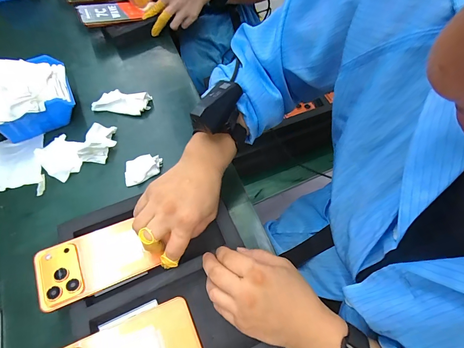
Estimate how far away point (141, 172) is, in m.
0.44
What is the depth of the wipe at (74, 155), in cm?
46.0
